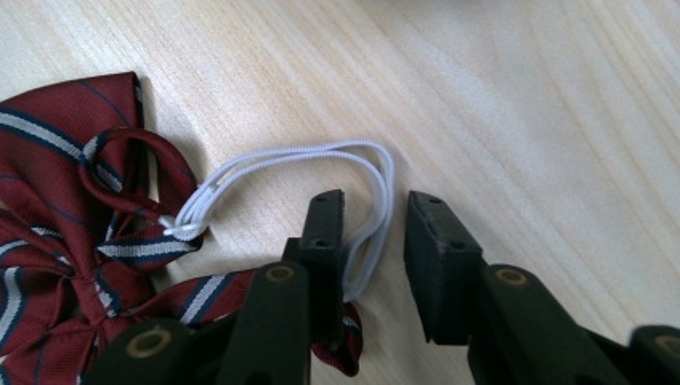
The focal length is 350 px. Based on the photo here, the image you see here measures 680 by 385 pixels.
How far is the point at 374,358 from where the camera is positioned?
4.55 inches

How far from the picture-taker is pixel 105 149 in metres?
0.108

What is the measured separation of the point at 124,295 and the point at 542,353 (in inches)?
4.18

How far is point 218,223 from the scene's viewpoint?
0.375 feet

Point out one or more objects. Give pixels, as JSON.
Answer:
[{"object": "bow tie", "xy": [55, 199]}]

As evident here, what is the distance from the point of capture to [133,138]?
0.109 metres

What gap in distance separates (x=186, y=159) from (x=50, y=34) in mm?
60

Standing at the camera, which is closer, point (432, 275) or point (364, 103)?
point (432, 275)

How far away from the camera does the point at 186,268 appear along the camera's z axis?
0.115m

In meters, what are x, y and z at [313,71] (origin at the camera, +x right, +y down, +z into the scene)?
(-0.008, -0.038, 0.110)

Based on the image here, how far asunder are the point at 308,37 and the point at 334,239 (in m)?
0.070

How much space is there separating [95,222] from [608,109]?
160mm

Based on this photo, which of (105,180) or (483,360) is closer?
(483,360)

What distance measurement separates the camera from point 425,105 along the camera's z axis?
0.359 ft

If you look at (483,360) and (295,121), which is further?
(295,121)

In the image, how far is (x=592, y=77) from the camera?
0.107m

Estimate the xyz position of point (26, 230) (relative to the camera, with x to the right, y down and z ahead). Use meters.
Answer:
(-0.096, 0.012, 0.106)

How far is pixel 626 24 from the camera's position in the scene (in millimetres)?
106
